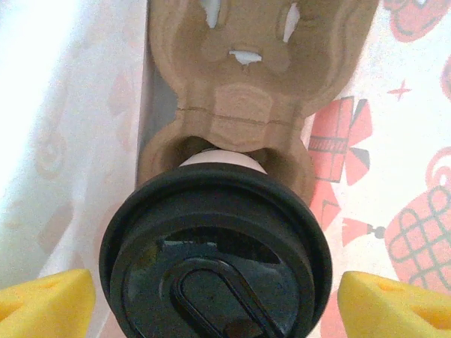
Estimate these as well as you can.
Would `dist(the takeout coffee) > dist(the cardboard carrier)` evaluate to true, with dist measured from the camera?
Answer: No
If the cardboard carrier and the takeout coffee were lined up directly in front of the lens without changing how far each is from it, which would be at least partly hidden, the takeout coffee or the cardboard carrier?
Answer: The cardboard carrier
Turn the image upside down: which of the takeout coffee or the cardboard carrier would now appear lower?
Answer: The cardboard carrier
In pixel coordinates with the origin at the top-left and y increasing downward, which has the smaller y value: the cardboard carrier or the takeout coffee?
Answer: The cardboard carrier
